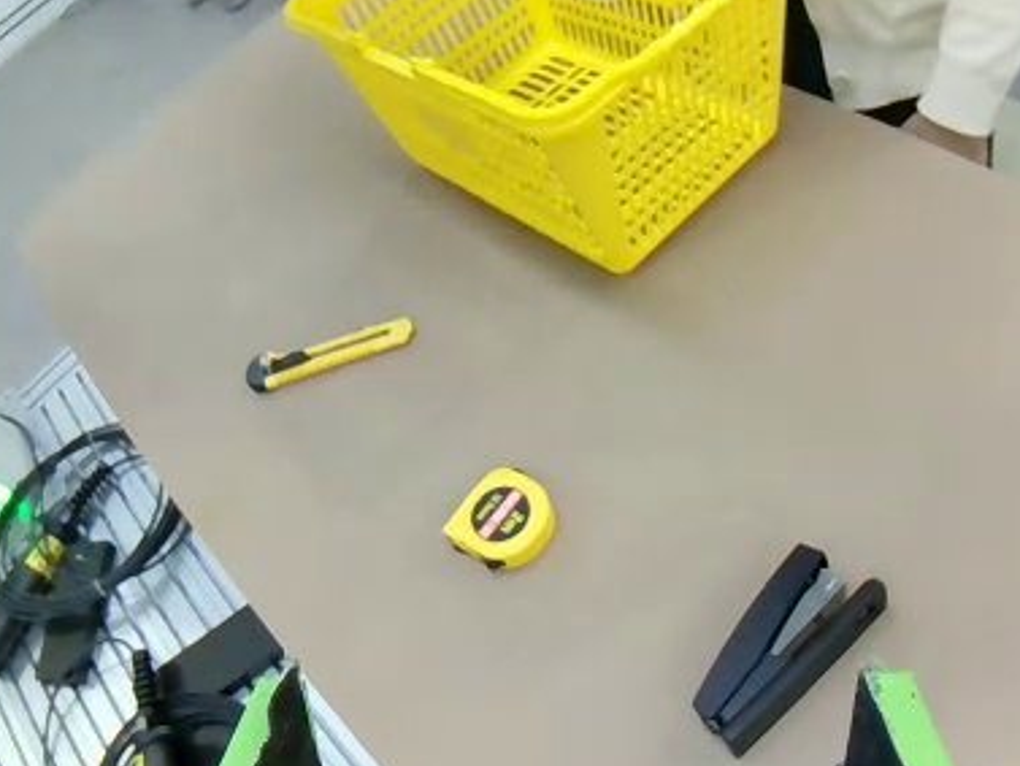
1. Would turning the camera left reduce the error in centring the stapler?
No
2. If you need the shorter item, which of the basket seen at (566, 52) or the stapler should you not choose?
The basket
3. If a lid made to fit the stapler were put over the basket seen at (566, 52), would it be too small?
Yes
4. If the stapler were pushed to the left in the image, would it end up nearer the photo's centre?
Yes
